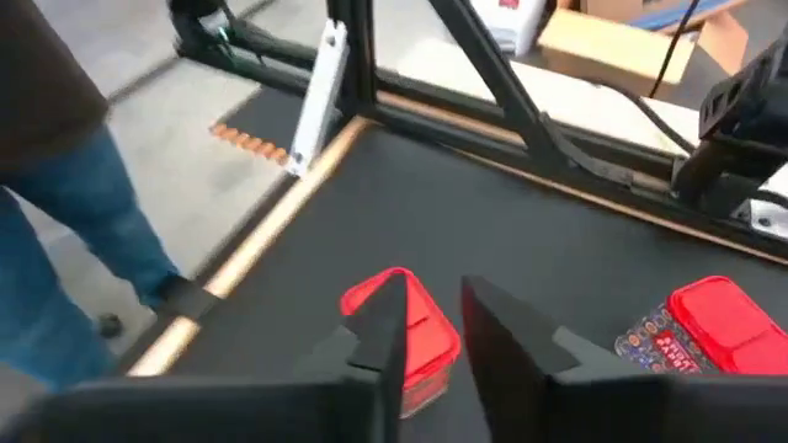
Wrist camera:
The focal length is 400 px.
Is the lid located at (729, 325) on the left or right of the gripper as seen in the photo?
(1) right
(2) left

(1)

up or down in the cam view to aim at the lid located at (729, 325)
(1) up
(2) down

(2)

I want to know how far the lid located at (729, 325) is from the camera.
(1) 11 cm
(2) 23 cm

(2)

